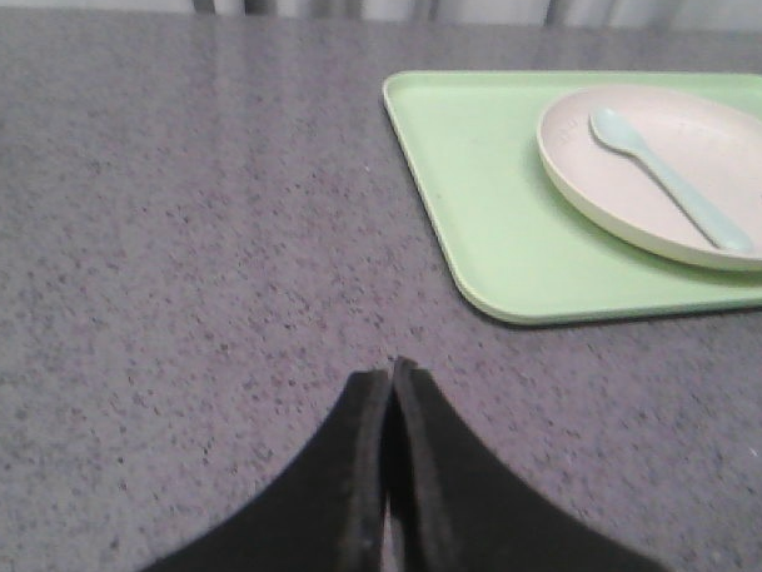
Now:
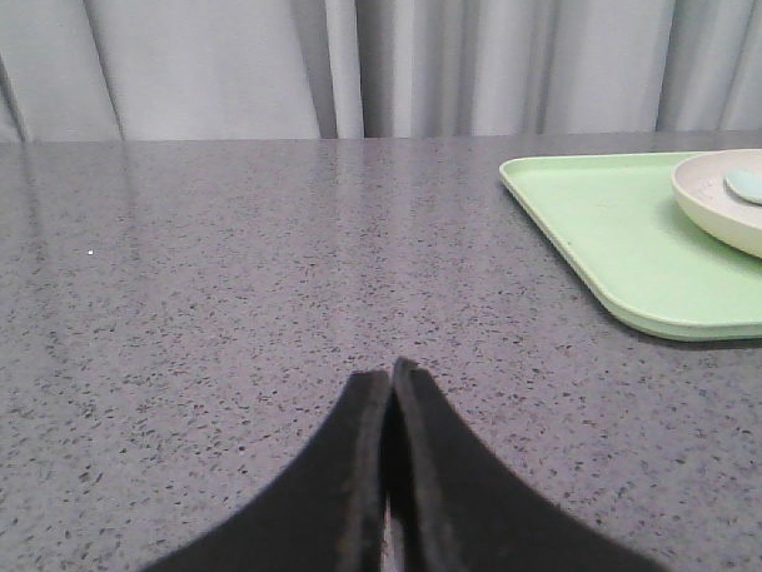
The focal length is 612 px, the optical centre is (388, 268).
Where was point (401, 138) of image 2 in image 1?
[285, 18]
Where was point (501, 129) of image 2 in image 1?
[392, 10]
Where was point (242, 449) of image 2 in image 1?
[120, 461]
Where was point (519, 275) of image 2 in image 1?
[389, 238]
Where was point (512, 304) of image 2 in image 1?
[378, 276]
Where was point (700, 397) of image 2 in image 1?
[520, 386]
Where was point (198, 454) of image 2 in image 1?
[79, 468]
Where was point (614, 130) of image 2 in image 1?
[507, 21]
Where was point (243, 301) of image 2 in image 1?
[114, 270]
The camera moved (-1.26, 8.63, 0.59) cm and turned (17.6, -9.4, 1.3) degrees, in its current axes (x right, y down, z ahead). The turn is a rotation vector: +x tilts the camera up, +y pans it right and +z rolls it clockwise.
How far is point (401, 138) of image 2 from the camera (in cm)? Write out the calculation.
Same point in image 1: (285, 18)
Lens distortion: small
Corrected for the turn = (285, 18) rotated by (-17.6, 9.4, -1.3) degrees = (388, 222)
Parallax in y = 222 − 138 = 84 px
Pixels from centre = 222 − 268 = -46 px
Depth = (focal length × move down − pixels from centre × move ahead) / parallax = (612 × 8.63 − (-46) × 0.59) / 84 = (5281.56 − (-27.14)) / 84 = 5308.7 / 84 = 63.2 cm
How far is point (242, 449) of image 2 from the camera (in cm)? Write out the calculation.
Same point in image 1: (120, 461)
Lens distortion: small
Corrected for the turn = (120, 461) rotated by (-17.6, 9.4, -1.3) degrees = (208, 684)
Parallax in y = 684 − 449 = 235 px
Pixels from centre = 684 − 268 = 416 px
Depth = (focal length × move down − pixels from centre × move ahead) / parallax = (612 × 8.63 − 416 × 0.59) / 235 = (5281.56 − 245.44) / 235 = 5036.12 / 235 = 21.4 cm
